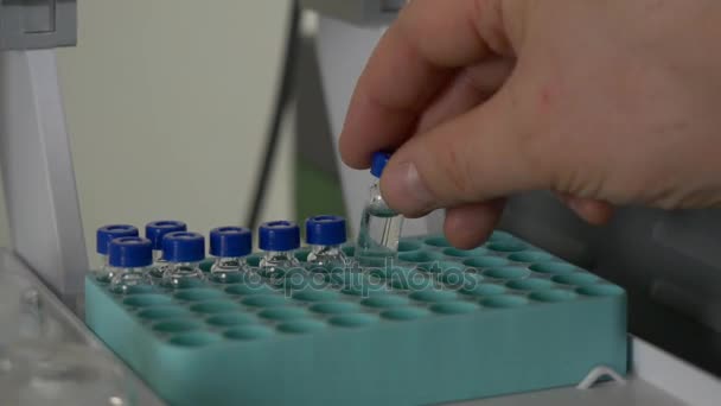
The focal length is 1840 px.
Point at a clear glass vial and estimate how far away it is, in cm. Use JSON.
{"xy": [378, 223], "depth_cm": 51.3}
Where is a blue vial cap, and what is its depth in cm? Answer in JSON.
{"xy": [131, 252], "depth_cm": 46.5}
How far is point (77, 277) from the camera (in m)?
0.513
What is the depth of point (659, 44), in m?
0.372
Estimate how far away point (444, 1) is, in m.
0.421
